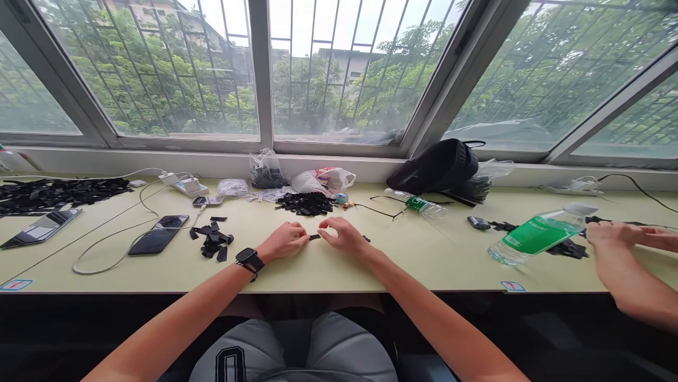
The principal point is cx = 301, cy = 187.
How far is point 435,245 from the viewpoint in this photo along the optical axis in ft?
1.563

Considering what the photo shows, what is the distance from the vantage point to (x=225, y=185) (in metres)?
0.654

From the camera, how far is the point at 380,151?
82.6 centimetres

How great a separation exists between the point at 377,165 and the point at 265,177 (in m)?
0.580

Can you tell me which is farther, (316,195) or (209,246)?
(316,195)

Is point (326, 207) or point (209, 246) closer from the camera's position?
point (209, 246)

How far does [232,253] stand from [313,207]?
0.299 m

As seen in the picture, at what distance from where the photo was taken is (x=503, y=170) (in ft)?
2.029

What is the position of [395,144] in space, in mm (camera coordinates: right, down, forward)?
(461, -277, 810)

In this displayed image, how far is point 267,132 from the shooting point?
0.703 metres

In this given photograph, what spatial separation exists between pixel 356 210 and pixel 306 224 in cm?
21.1

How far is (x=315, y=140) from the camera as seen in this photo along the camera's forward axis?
39.31 inches

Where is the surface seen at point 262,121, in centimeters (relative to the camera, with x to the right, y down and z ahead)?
(-15.6, -35.5, 67.4)

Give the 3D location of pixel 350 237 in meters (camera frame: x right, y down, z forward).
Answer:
(0.113, 0.152, 0.382)

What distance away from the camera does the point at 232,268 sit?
0.324m

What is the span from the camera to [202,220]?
503mm

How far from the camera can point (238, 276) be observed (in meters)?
0.312

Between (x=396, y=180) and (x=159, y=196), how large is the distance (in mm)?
938

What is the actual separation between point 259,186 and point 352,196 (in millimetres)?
395

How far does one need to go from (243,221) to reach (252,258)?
7.76 inches
